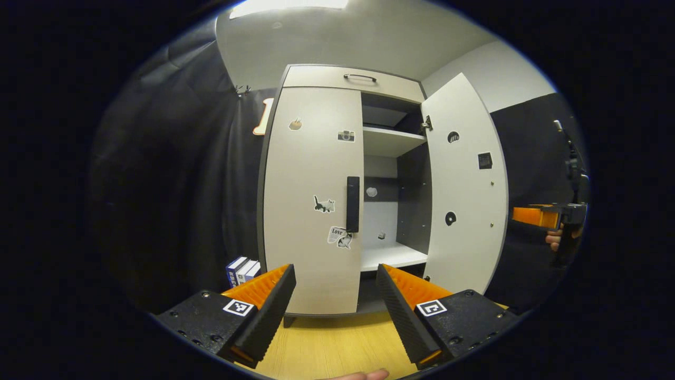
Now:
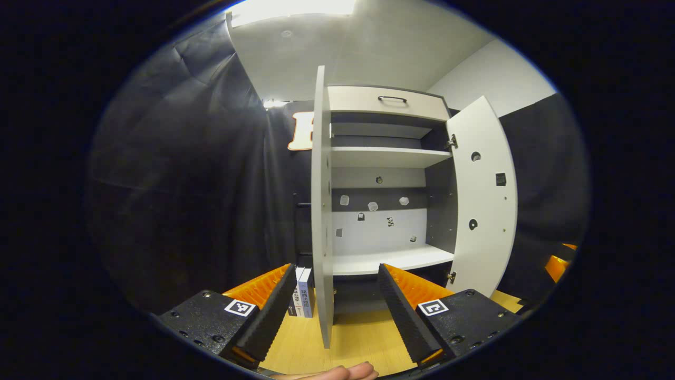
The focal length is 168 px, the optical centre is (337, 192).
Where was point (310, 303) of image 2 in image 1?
hidden
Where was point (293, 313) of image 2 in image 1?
hidden
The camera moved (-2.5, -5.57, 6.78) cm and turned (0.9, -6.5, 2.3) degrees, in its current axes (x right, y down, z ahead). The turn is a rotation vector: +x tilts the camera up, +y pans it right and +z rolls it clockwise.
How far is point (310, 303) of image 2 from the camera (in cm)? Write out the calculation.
In image 1: hidden, so can't triangulate
Depth ≈ 32.5 cm
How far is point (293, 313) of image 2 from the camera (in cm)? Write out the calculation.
In image 1: hidden, so can't triangulate
Depth ≈ 31.8 cm
